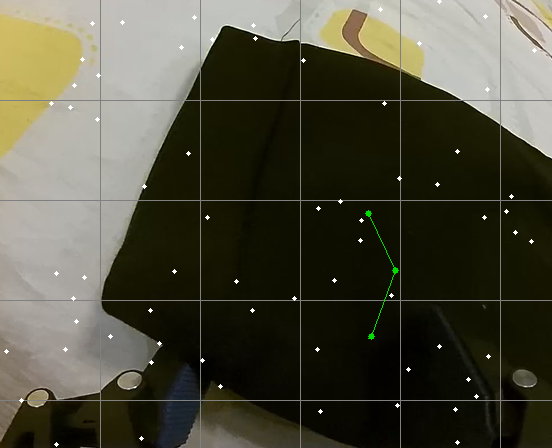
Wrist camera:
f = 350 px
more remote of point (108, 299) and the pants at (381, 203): The pants at (381, 203).
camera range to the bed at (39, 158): 13.0 cm.
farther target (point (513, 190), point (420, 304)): Point (513, 190).
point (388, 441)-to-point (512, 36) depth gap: 25.6 cm.
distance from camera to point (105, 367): 10.8 cm.
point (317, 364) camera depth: 11.6 cm.
